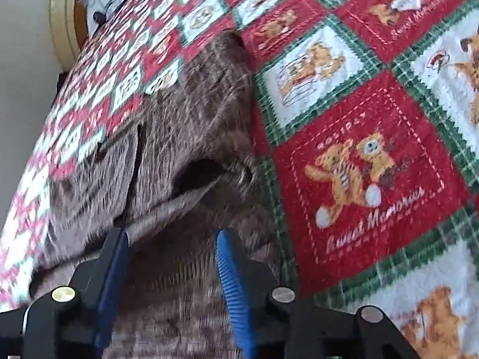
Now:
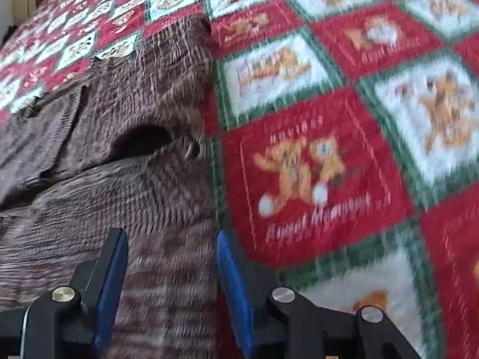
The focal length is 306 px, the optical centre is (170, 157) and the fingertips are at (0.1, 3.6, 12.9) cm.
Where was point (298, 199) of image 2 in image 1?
[353, 205]
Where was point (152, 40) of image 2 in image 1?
[191, 66]
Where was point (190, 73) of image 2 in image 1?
[231, 94]
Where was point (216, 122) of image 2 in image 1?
[265, 139]
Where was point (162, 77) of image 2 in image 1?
[207, 103]
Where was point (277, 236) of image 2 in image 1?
[336, 248]
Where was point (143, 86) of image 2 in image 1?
[191, 116]
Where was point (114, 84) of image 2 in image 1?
[166, 118]
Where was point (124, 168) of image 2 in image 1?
[188, 202]
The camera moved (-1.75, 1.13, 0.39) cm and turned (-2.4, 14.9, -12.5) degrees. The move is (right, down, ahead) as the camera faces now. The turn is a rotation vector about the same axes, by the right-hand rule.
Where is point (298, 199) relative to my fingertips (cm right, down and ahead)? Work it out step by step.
Match in image 1: (353, 205)
Lens distortion: too large to triangulate
Estimated depth ≈ 14.1 cm
Right of the camera ≈ 6.4 cm
Down from the camera ≈ 2.1 cm
From the fingertips = (right, down, depth) − fingertips = (6.4, 2.1, 14.1) − (0.1, 3.6, 12.9) = (6.3, -1.5, 1.2) cm
If I closed now, would that point be between the fingertips? no
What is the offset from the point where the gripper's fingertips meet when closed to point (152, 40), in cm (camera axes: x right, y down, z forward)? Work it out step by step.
Match in image 1: (191, 66)
Lens distortion: too large to triangulate
Estimated depth ≈ 29.6 cm
Right of the camera ≈ -1.8 cm
Down from the camera ≈ -12.0 cm
From the fingertips = (right, down, depth) − fingertips = (-1.8, -12.0, 29.6) − (0.1, 3.6, 12.9) = (-1.9, -15.6, 16.7) cm
If I closed now, would that point be between the fingertips? no
